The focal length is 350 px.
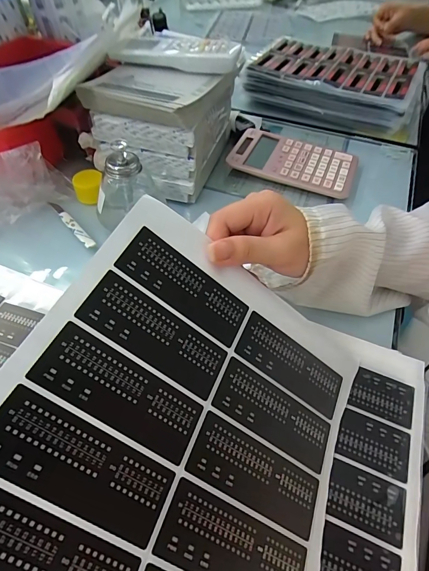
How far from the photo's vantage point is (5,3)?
0.575m

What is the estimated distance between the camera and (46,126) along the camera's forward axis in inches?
18.71

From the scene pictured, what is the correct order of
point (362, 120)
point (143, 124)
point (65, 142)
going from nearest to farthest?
1. point (143, 124)
2. point (65, 142)
3. point (362, 120)

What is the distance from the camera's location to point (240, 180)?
50.1 cm

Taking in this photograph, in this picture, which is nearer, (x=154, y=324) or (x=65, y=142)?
(x=154, y=324)

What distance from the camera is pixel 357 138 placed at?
0.573m

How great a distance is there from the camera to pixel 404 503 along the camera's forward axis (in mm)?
231

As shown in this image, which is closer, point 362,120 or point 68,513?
point 68,513

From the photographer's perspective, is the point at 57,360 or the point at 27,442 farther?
the point at 57,360

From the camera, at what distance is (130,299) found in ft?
0.692

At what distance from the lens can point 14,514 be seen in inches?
5.75

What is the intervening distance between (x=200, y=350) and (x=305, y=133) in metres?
0.501

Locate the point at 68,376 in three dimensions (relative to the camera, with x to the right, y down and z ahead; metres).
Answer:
(-0.076, 0.047, 0.180)

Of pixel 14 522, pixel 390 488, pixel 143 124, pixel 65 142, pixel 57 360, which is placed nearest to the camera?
pixel 14 522

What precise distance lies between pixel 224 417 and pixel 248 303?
0.266ft

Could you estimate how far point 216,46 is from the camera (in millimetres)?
415

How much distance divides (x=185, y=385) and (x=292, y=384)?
0.277 ft

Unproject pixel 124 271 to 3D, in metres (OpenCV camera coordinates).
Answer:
(-0.056, -0.008, 0.214)

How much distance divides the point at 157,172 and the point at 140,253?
0.822 feet

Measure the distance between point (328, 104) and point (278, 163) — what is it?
167mm

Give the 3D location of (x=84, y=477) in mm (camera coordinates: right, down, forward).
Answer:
(-62, 92, 165)

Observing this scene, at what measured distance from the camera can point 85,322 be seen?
194 mm

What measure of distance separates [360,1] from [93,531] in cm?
163.3
